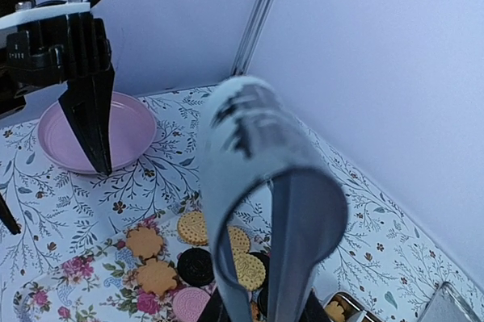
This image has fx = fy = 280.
* **left or right from the fingertips to the flowered rectangular tray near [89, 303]:** Left.
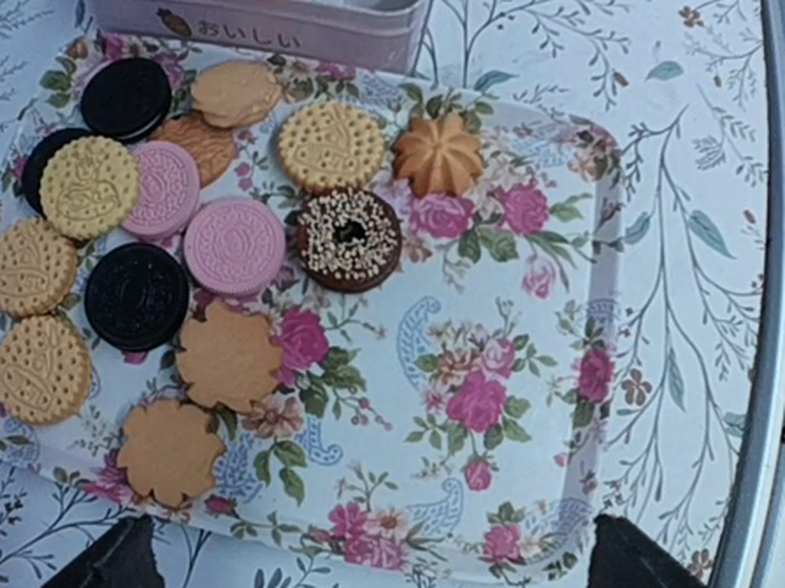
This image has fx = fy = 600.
* **left or right from the fingertips to the flowered rectangular tray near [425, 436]:** Right.
